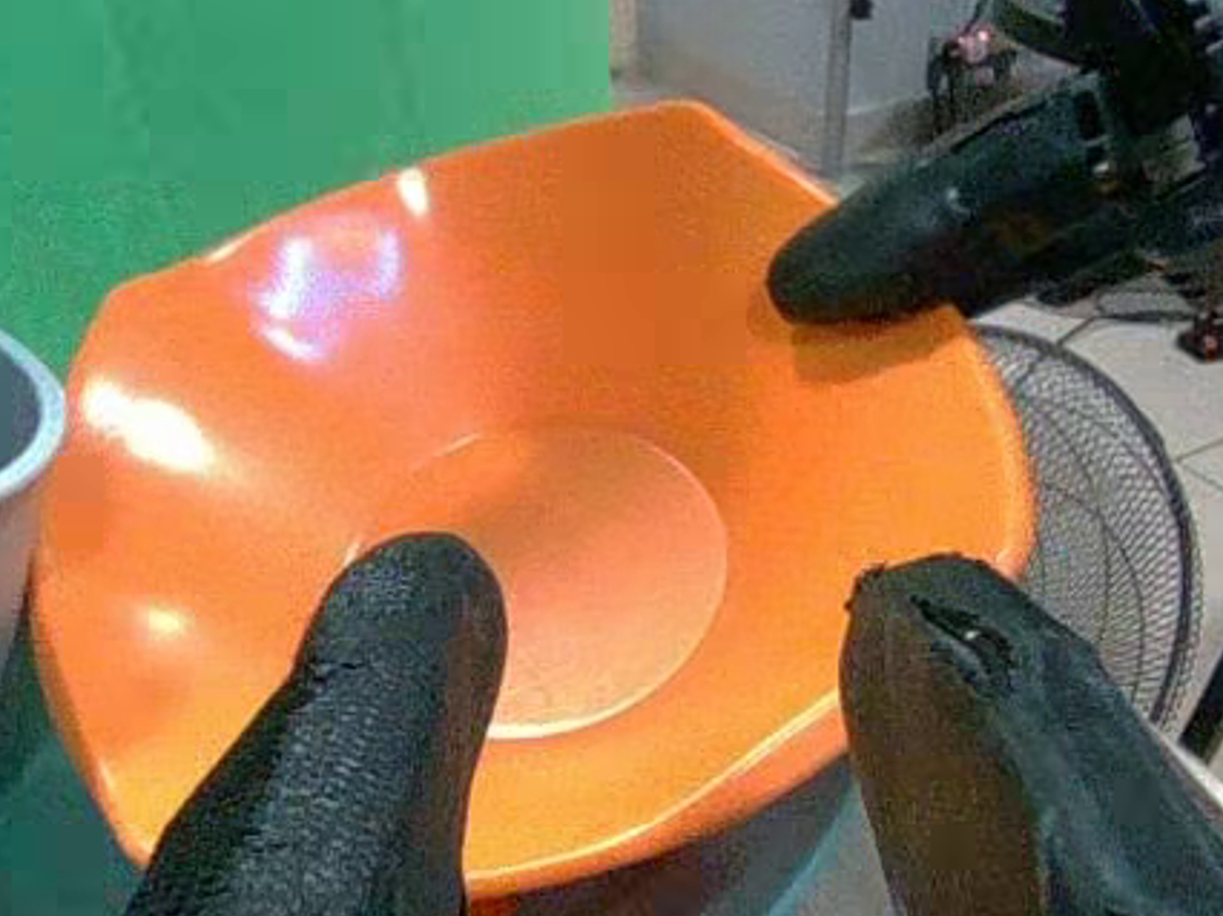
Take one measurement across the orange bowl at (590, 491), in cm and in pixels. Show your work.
Actual size ≈ 18.9 cm
Endpoints: (46, 679), (982, 356)
Apparent size = √((982 − 46)² + (679 − 356)²) = 990 px
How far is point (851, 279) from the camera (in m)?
0.24
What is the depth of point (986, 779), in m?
0.07
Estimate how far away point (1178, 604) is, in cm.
79.0
